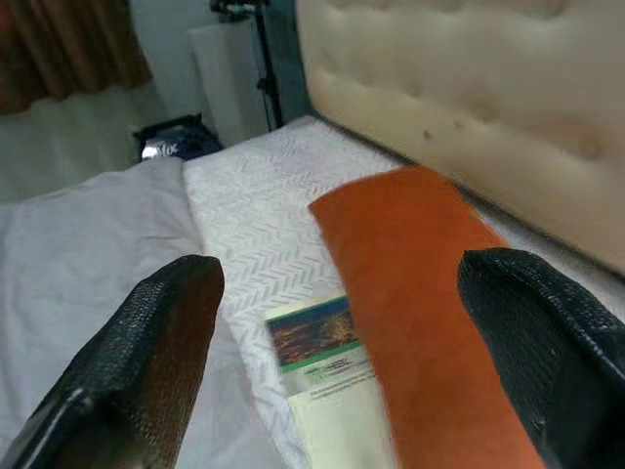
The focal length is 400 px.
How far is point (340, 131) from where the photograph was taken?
109.8 cm

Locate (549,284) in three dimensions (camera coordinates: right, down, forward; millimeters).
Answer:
(44, 9, 73)

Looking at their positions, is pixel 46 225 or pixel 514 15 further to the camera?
pixel 46 225

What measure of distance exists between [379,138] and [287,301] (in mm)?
475

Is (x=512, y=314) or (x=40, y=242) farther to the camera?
(x=40, y=242)

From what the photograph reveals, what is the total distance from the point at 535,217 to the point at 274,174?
57.5 centimetres

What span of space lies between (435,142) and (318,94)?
18.82 inches

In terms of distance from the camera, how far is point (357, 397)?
1.527ft

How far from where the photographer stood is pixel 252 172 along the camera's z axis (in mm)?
981

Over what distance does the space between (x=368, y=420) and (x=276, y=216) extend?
1.525 ft

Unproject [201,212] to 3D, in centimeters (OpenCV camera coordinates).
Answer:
(-24.9, -5.0, 87.0)

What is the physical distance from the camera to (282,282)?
0.648 m

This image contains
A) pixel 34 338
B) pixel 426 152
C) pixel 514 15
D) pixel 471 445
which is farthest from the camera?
pixel 426 152

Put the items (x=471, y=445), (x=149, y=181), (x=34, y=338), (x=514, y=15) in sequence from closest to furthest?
1. (x=471, y=445)
2. (x=514, y=15)
3. (x=34, y=338)
4. (x=149, y=181)

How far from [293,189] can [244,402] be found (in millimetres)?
528

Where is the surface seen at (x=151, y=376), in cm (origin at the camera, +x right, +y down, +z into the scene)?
(-2.6, 2.3, 6.3)

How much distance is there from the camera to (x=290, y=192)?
87.6cm

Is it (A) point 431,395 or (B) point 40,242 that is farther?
(B) point 40,242

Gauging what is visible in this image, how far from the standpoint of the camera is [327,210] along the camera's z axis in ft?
2.155

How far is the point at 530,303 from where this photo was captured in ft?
0.242

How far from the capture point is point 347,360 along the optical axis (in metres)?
0.510

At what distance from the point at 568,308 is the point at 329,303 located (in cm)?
53.3

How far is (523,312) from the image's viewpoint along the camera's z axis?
0.249ft
